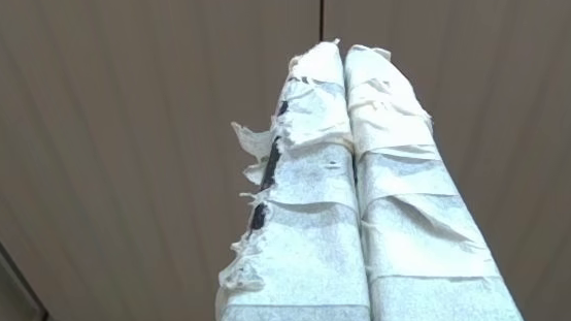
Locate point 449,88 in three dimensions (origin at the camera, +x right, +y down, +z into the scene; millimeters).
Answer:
(146, -66, 601)

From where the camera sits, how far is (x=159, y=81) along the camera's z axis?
621mm

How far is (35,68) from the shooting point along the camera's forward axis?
0.618 m

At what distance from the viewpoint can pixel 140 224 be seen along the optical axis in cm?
84.3

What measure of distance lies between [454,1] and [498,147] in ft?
0.653

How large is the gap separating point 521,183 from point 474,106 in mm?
139

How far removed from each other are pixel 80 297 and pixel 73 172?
1.129 ft

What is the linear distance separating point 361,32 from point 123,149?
0.296 meters

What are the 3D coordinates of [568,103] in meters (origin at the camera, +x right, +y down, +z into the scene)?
(0.254, -0.052, 0.607)

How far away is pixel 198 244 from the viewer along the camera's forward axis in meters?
0.874

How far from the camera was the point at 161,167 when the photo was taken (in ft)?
2.416

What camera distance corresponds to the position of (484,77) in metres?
0.588

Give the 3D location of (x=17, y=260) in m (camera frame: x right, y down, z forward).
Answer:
(-0.370, 0.135, 0.948)

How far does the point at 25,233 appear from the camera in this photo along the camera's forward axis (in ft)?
2.902

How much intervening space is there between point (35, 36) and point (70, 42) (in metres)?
0.030

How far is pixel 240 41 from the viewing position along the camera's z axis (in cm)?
57.2

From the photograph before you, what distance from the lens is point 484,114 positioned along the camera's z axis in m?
0.627
